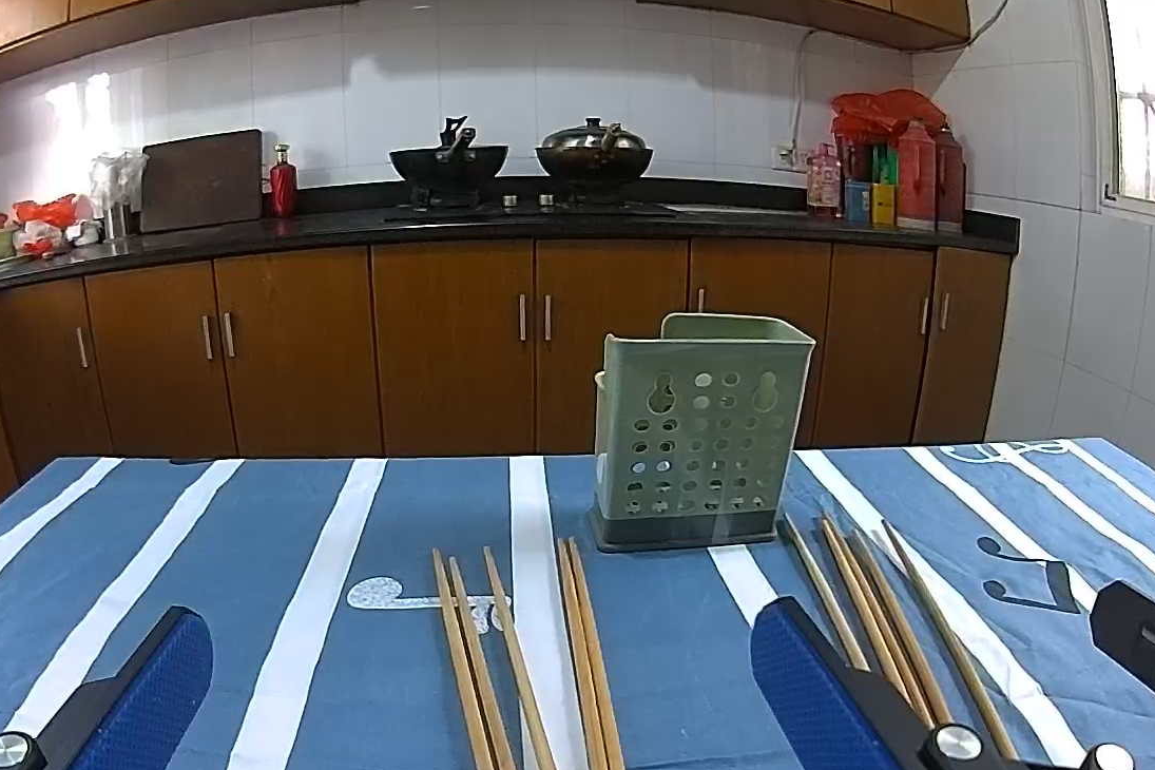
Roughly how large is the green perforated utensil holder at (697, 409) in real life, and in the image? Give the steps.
Physical span ~ 15.4 cm
Opposite edges: (698, 546), (707, 314)
Span in the image = sqrt((707 - 698)**2 + (546 - 314)**2) = 232 px
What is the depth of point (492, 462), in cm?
54.0
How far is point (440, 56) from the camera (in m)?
1.760
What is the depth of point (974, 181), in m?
1.605
